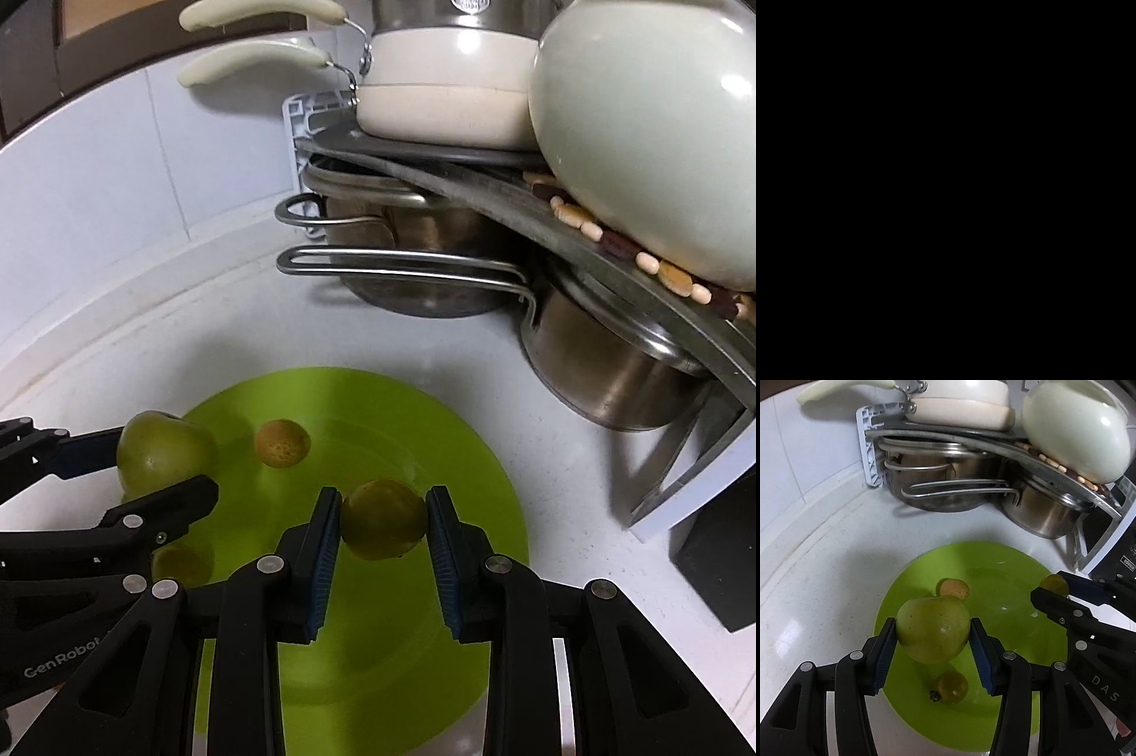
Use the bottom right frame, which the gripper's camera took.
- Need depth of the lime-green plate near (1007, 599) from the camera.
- About 18.6cm
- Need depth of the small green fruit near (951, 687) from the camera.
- About 11.2cm
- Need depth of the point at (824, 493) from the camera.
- About 21.8cm
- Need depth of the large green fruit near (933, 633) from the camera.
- About 9.3cm
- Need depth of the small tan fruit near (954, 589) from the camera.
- About 16.3cm
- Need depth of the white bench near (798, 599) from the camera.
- About 16.0cm
